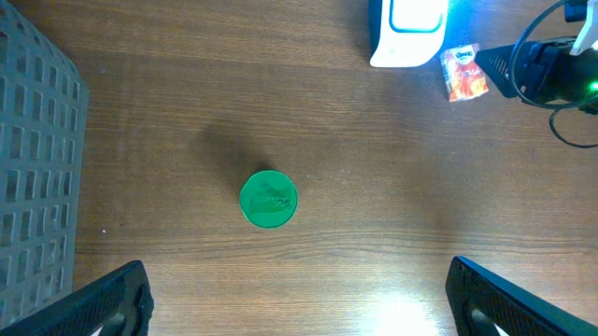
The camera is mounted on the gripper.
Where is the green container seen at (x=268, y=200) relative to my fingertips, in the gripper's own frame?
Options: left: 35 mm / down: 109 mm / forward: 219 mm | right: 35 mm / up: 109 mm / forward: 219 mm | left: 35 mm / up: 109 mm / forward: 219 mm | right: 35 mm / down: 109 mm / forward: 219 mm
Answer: left: 35 mm / down: 109 mm / forward: 219 mm
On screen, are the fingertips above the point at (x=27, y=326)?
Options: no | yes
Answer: yes
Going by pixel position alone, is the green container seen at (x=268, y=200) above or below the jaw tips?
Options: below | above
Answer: above
